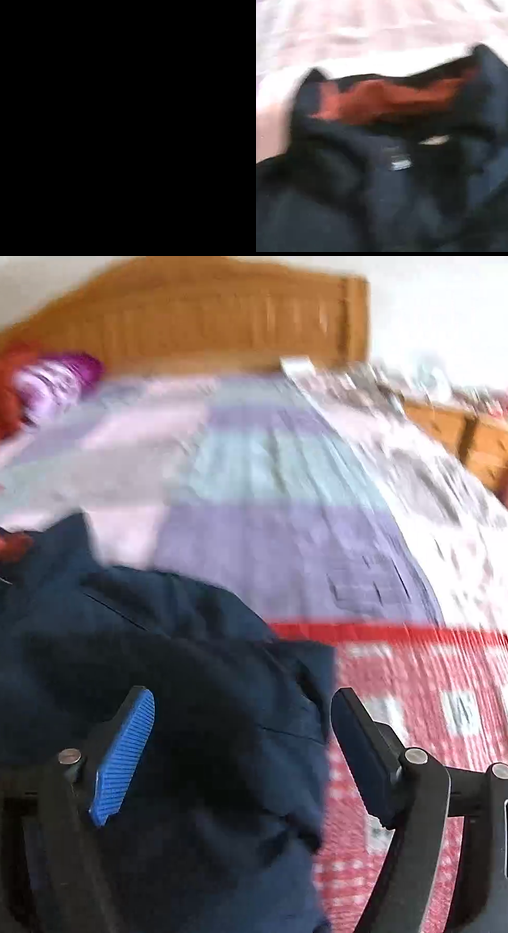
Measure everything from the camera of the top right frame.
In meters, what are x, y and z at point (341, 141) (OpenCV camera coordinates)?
(-0.028, 0.010, 0.205)

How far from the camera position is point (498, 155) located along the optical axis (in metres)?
0.197

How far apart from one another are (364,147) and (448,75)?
0.108 m

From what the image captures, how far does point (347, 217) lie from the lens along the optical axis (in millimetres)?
186

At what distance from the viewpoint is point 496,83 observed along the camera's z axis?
0.227m

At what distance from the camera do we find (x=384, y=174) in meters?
0.196

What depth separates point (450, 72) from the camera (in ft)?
0.851

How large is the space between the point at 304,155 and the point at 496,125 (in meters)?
0.141

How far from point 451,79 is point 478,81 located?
0.030 meters

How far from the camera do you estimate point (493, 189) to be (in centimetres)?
18.5

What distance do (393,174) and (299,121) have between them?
80 millimetres

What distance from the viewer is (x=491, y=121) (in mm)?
207

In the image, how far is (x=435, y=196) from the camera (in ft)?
0.611

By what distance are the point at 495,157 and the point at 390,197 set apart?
7.7 cm

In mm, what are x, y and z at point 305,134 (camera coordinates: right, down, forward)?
(-55, 5, 213)

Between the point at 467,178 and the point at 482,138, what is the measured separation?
0.109 feet

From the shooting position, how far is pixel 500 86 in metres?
0.226

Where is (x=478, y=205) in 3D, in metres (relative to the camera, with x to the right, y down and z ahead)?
(0.061, 0.050, 0.178)
